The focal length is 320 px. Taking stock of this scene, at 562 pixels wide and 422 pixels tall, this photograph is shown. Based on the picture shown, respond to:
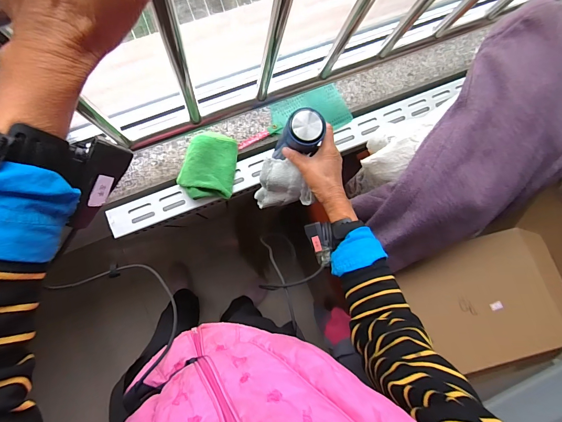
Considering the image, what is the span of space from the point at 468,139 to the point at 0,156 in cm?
55.8

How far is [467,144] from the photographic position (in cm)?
50.0

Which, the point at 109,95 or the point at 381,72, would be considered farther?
the point at 381,72

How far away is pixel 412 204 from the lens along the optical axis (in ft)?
1.709

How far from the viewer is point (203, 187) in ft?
2.095

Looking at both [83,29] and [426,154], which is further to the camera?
[426,154]

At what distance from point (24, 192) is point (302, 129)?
1.277 feet

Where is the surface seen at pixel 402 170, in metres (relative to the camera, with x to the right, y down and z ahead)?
(0.201, -0.067, 0.538)

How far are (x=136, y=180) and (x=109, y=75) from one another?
0.713 feet

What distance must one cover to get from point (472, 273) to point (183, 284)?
101.2 cm

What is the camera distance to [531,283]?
28.43 inches

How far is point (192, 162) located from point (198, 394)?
46.6cm

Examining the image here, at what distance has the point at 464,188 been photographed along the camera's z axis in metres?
0.508

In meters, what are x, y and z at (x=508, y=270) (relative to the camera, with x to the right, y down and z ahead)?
(0.499, 0.131, 0.727)

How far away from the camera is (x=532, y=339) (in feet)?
2.272

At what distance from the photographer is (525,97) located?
500mm

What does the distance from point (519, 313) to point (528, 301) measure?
34mm

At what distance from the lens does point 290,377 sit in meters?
0.262

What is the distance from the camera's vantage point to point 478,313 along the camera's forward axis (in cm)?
69.8

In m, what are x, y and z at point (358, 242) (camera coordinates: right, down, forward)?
(0.110, 0.046, 0.462)

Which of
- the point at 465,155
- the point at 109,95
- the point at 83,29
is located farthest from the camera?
the point at 109,95

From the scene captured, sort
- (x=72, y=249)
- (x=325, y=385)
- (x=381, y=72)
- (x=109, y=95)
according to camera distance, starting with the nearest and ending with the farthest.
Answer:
(x=325, y=385) < (x=109, y=95) < (x=381, y=72) < (x=72, y=249)

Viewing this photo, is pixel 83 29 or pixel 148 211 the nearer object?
pixel 83 29
